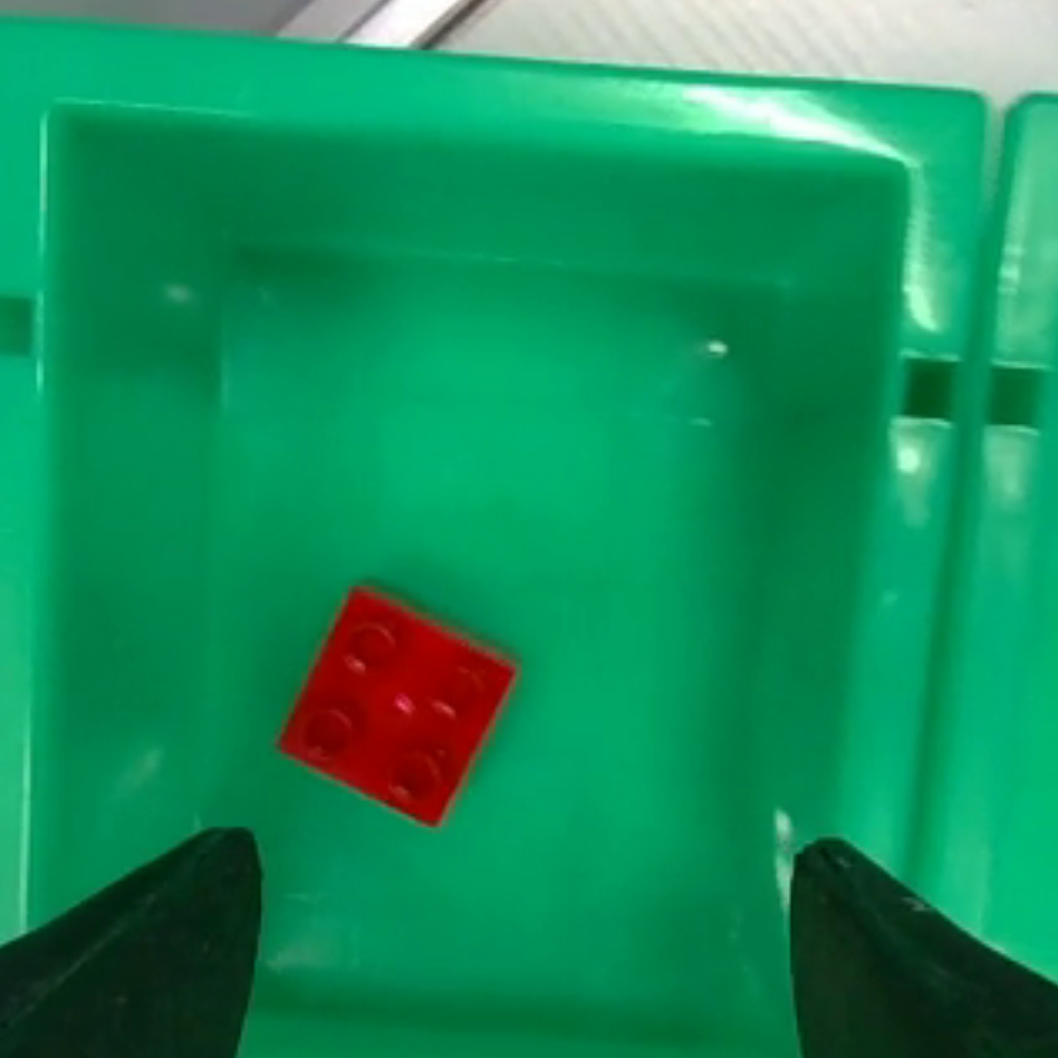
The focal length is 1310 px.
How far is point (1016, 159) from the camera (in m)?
0.149
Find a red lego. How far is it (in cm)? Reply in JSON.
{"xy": [400, 701], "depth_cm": 21.8}
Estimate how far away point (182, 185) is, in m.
0.178
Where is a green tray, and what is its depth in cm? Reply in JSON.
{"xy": [564, 356], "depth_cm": 22.8}
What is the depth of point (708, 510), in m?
0.232
